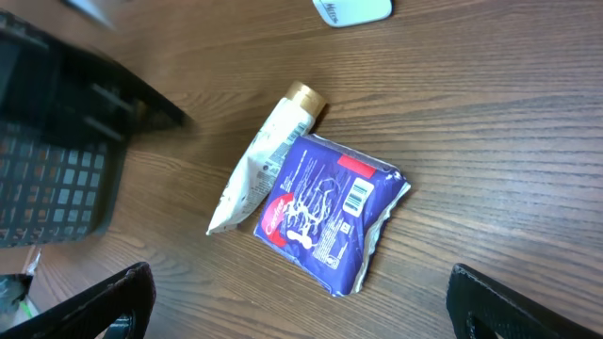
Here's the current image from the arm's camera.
Prompt: Camera view: the white barcode at 361,191 left or right of the gripper? Answer in JSON.
Response: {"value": "right"}

Prompt: how much further does the gripper need to advance to be level with the white barcode at 361,191
(Unit: cm) Answer in JSON.
Response: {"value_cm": 17.5}

